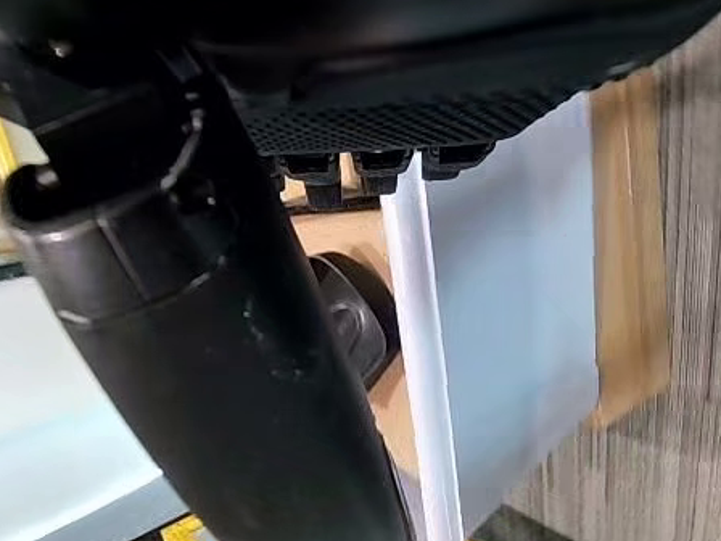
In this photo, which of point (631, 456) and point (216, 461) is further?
point (631, 456)

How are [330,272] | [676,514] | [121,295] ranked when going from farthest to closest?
[676,514]
[330,272]
[121,295]

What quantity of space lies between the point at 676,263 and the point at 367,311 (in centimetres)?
44.7

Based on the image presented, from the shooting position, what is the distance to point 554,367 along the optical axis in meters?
0.58

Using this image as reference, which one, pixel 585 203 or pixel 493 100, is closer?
pixel 493 100

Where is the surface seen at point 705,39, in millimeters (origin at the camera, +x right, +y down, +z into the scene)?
(397, -263, 619)

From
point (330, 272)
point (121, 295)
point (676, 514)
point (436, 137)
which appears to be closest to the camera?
point (121, 295)

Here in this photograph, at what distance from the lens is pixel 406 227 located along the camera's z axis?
39.0 centimetres

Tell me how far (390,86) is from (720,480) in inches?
33.49

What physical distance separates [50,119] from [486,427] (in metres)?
0.50

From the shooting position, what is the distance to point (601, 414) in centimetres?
66.4

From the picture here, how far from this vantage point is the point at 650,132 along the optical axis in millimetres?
680

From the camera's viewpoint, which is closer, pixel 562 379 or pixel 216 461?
pixel 216 461

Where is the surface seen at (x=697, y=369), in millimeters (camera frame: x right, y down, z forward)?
(456, 136, 681)

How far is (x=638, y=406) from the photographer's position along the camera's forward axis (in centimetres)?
75.0

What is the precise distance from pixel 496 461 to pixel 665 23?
51.7 centimetres

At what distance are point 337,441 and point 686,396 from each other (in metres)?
0.79

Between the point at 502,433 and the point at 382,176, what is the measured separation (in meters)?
0.45

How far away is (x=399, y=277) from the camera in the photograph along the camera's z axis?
15.40 inches

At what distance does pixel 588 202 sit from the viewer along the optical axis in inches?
25.06

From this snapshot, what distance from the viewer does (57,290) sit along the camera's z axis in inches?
2.12

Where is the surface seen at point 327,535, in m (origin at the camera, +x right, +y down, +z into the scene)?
(-0.005, 0.043, 0.074)

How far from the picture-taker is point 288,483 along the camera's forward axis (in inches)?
2.65
